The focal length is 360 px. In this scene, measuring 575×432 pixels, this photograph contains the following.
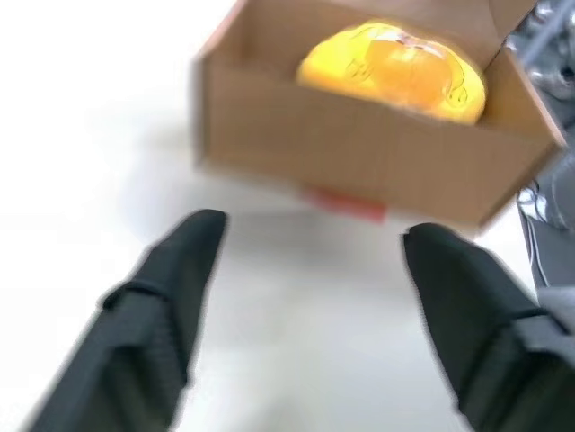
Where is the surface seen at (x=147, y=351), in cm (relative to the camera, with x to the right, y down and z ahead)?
(-2.5, 2.4, 6.3)

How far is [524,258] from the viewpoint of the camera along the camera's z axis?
155mm

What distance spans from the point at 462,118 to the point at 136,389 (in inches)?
6.49

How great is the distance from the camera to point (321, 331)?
0.13 metres

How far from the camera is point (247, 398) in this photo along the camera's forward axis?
11.0 centimetres

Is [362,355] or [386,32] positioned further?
[386,32]

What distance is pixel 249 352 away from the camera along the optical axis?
0.12m

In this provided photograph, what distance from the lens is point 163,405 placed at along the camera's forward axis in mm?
70

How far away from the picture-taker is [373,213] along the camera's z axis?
0.532 feet

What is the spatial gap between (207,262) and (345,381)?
64 millimetres

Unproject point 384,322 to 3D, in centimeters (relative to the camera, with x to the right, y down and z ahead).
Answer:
(3.7, 4.0, 13.3)

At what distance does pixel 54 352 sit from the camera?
11.0cm

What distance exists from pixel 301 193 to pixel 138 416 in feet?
0.38

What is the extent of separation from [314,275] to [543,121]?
0.12 meters

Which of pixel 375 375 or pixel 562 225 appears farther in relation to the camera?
pixel 562 225

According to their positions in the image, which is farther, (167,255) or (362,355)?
(362,355)

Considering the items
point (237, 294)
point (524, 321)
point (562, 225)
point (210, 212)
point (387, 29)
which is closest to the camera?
point (524, 321)

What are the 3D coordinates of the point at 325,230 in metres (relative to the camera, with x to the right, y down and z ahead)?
(0.017, 0.006, 0.154)

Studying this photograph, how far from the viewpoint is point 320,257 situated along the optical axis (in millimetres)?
147

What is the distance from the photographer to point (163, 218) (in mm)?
150

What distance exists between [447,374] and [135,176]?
0.479 ft

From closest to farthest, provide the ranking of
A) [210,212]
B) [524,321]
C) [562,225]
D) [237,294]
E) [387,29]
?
[524,321] → [210,212] → [237,294] → [387,29] → [562,225]
